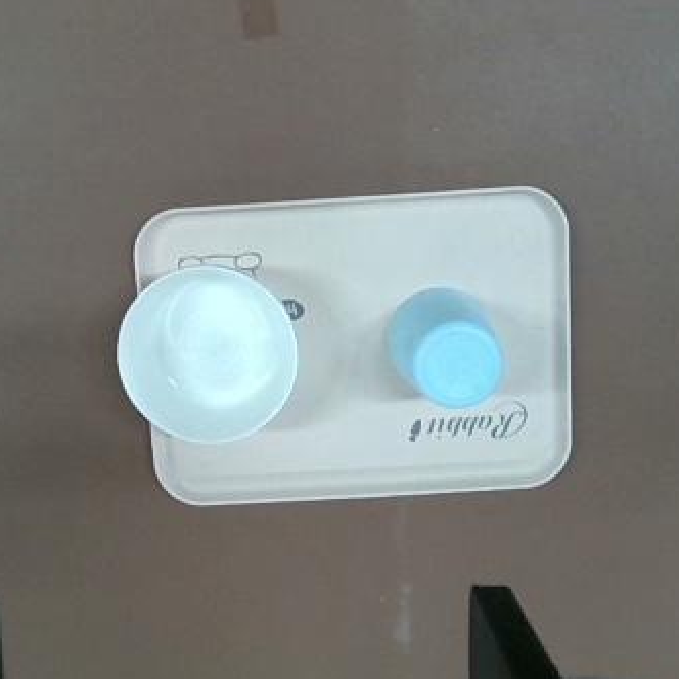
### If this photo were cut into a left photo and a right photo, which one, left or right, would the light blue cup mostly fit into?
Right.

### Is the strip of image to the left of the white bowl seen at (205, 352) narrower than the strip to its right?
Yes.

### Say the light blue cup is blown rightward. Does it drift toward the edge or the middle of the image?
The edge.

